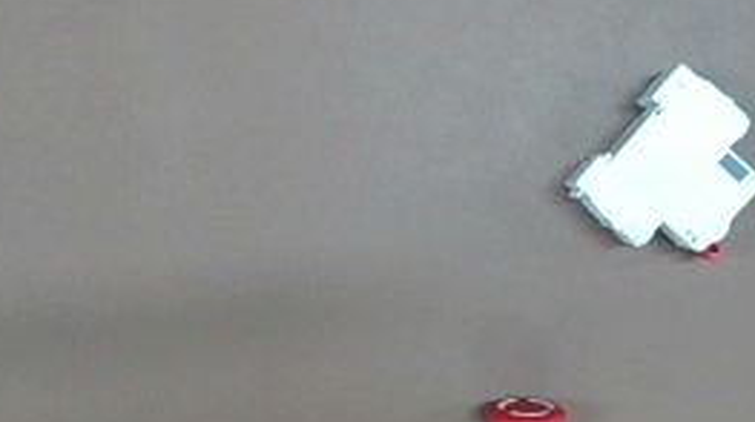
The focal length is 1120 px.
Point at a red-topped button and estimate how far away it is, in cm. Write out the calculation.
Location: (521, 420)
Opposite edges: (489, 420), (564, 420)
Apparent size = 564 − 489 = 75 px
Real size ≈ 3.5 cm
Distance from the camera = focal length × real size / apparent size = 1120 × 3.5 / 75 = 52.3 cm
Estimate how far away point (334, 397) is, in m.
0.559
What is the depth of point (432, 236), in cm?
54.9
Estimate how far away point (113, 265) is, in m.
0.553
